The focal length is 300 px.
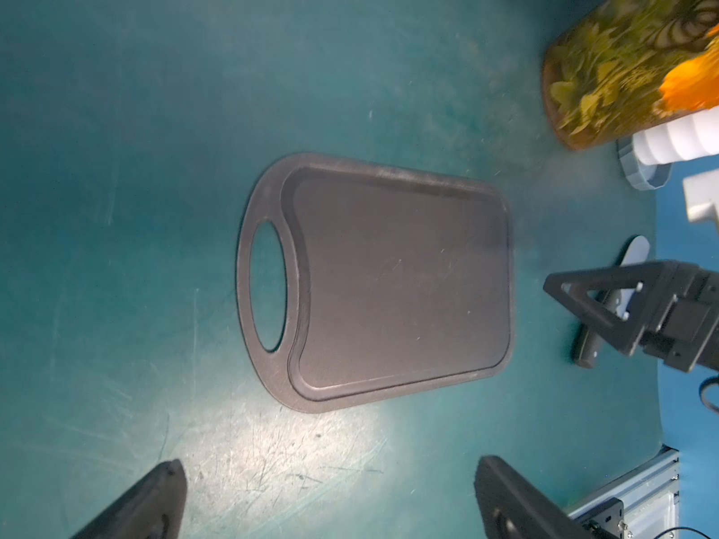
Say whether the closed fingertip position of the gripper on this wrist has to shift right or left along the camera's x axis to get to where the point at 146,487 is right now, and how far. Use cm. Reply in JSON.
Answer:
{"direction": "left", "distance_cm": 4.6}

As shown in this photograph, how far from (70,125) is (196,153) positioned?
7.1cm

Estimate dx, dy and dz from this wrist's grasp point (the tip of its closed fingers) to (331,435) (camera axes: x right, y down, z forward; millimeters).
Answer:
(-17, 81, 165)

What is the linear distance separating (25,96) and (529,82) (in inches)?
18.87

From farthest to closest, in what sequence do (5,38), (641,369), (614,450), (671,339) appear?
(641,369), (614,450), (671,339), (5,38)

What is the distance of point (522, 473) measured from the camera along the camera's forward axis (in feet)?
1.249

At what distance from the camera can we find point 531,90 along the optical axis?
1.321ft

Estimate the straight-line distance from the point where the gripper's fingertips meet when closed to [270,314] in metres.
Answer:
0.156

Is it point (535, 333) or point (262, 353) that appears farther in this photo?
point (535, 333)

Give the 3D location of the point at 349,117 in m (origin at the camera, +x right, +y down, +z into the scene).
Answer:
(-0.010, -0.125, 0.274)

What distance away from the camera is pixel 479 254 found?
35.0cm

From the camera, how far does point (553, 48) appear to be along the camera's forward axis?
409mm

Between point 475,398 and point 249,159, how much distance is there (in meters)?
0.322

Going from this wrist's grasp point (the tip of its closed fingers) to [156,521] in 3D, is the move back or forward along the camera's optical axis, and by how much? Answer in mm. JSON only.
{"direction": "back", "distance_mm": 23}

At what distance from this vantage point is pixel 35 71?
0.168 metres

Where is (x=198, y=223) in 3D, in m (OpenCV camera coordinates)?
(-0.117, -0.031, 0.210)

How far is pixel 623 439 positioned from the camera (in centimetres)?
50.2

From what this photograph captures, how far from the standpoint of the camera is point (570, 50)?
0.392 metres

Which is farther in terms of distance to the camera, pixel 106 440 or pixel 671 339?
pixel 671 339

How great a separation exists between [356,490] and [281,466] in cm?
7.9

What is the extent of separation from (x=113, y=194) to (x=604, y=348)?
61.4 cm

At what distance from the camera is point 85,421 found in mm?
173

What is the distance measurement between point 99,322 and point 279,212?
14.0cm

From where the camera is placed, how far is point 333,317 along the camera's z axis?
260 mm

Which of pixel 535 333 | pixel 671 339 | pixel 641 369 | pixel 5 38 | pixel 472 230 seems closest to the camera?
pixel 5 38

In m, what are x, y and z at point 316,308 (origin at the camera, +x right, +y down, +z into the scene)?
(-0.038, 0.032, 0.252)

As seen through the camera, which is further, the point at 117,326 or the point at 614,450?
the point at 614,450
